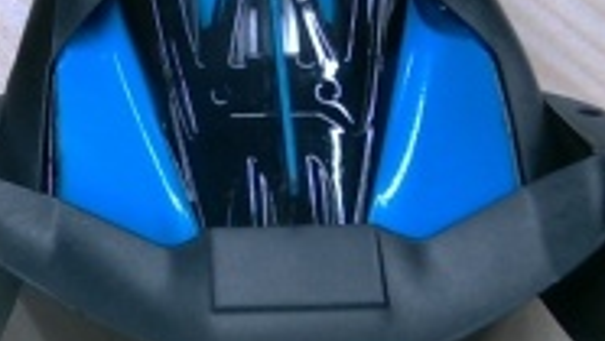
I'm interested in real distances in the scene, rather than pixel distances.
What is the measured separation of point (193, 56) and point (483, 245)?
3.5 centimetres

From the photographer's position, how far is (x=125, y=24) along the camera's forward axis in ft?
0.26

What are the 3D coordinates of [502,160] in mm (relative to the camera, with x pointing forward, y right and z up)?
(76, 20, 1)

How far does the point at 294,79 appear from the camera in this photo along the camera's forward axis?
76 mm

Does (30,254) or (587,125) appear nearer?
(30,254)

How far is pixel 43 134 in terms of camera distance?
0.07 meters

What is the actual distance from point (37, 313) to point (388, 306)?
57mm

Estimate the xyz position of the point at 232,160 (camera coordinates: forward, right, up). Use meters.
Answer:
(0.073, -0.007, 0.001)

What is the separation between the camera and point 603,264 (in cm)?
7.9

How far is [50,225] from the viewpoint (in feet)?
0.21

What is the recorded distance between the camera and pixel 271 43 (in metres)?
0.08

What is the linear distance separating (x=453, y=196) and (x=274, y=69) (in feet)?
0.07

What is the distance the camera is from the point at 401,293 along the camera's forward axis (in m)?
0.06

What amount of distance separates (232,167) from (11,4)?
0.07m

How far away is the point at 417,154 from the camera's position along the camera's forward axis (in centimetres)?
7.5

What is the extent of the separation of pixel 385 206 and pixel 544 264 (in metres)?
0.01

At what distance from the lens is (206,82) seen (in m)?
0.07

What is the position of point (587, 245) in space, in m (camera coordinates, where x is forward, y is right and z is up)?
(0.071, 0.026, -0.007)

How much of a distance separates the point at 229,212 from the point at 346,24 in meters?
0.03
